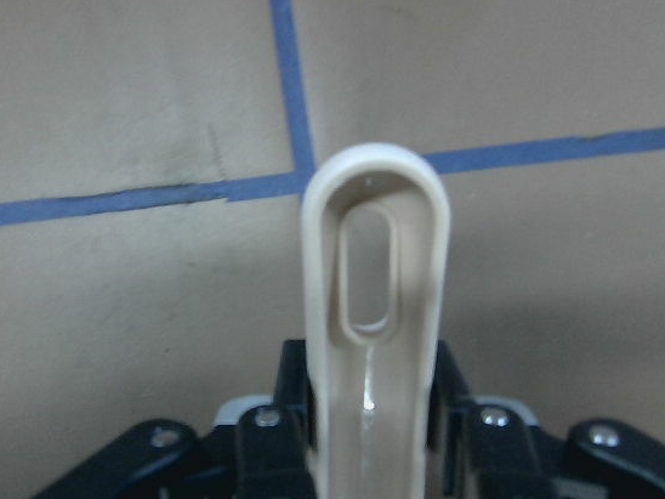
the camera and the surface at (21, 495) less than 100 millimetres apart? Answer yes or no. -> No
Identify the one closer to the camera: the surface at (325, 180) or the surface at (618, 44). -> The surface at (325, 180)
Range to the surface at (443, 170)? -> About 255 millimetres
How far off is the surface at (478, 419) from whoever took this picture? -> About 109 millimetres
